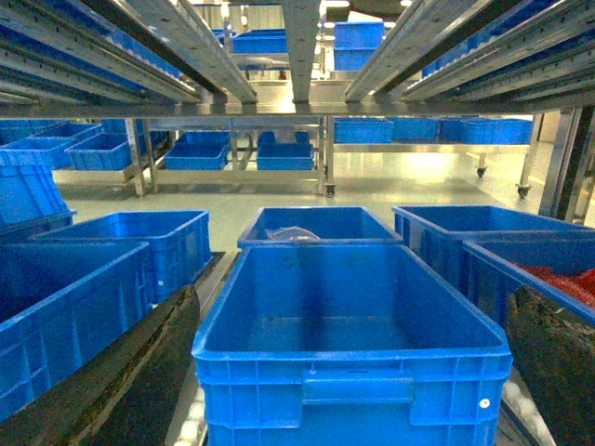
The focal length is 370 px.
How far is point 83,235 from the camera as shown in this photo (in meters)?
1.01

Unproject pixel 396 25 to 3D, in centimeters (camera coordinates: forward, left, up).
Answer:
(46.0, -11.5, 25.5)

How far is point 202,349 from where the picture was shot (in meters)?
0.35

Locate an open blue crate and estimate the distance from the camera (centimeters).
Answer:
(353, 372), 34.6 centimeters

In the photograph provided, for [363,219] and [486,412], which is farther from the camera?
[363,219]

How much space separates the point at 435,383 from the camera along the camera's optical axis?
355 mm

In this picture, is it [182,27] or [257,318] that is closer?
[182,27]

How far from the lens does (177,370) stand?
84 mm

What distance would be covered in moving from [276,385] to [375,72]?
601 millimetres

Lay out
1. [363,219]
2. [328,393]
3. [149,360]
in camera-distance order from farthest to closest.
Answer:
[363,219], [328,393], [149,360]

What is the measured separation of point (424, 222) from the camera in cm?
92.8

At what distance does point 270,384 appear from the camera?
351 mm

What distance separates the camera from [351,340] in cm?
70.7

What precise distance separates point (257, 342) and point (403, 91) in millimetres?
804

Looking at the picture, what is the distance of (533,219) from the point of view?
0.98m

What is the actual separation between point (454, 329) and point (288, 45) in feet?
1.42

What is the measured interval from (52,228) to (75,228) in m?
0.18

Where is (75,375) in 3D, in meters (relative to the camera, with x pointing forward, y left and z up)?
(0.073, 0.045, -0.028)
